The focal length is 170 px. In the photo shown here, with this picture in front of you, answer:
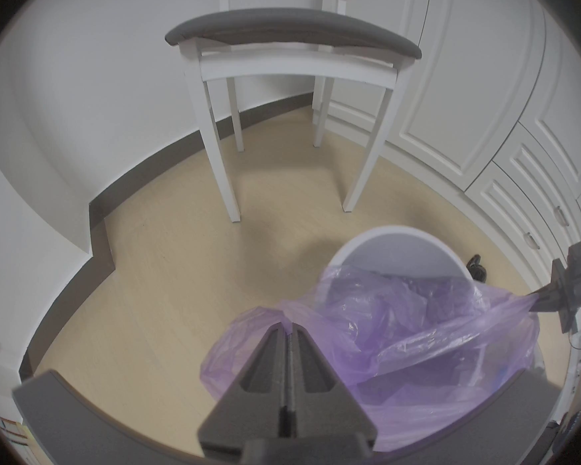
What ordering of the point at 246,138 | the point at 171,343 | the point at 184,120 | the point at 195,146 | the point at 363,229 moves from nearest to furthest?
the point at 171,343
the point at 363,229
the point at 184,120
the point at 195,146
the point at 246,138

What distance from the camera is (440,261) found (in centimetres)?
18.4

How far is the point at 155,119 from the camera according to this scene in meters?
0.451

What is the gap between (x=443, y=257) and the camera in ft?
0.588

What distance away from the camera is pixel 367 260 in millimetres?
217

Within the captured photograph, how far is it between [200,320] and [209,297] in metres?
0.058

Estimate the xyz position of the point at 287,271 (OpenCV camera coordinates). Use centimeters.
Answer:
(-0.7, 9.3, 40.7)

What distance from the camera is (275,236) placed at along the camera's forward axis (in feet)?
1.503

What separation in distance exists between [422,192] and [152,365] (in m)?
1.037

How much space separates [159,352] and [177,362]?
5.2cm

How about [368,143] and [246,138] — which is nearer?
[368,143]

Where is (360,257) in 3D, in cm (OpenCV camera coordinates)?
(8.6, 3.1, 20.2)

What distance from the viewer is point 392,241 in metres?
0.197

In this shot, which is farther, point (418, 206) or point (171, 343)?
point (418, 206)

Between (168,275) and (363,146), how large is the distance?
0.923 meters

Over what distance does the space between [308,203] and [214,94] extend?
1.999ft

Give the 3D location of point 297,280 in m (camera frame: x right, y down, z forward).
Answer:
(0.017, 0.112, 0.397)

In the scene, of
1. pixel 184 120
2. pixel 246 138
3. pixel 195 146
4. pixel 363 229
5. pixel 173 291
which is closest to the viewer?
pixel 173 291

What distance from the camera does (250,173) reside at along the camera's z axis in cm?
59.4

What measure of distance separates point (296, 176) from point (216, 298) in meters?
0.460

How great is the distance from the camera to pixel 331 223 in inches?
19.26

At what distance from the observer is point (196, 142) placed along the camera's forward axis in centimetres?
63.6
